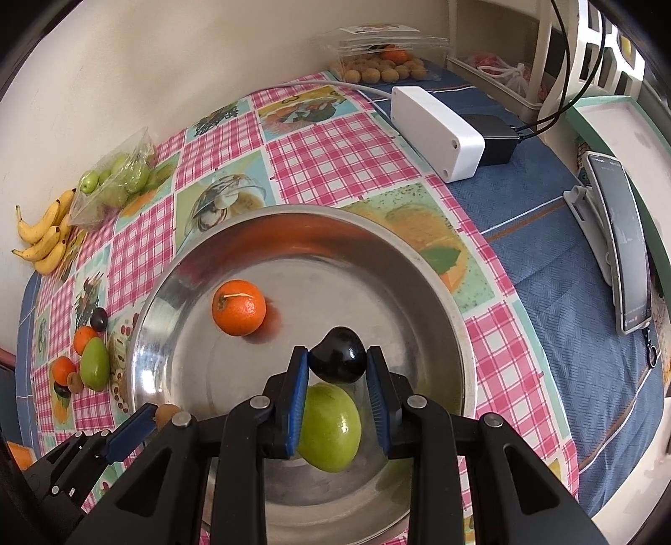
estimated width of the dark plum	2.5 centimetres
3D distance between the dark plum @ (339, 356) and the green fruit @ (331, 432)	4.0 centimetres
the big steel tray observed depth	12.7 centimetres
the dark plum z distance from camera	10.9 centimetres
